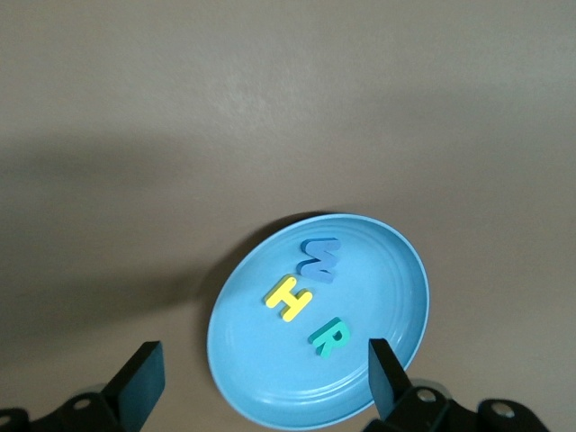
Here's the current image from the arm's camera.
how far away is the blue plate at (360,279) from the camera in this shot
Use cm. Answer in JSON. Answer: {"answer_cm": 31.2}
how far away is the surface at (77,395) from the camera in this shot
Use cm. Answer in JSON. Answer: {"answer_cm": 10.5}
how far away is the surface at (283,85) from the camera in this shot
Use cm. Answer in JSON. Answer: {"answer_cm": 25.7}
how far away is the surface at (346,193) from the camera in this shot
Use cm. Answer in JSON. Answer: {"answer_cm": 29.3}
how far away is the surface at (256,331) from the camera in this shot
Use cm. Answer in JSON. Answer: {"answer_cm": 29.0}
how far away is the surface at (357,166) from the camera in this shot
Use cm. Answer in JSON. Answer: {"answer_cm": 29.0}
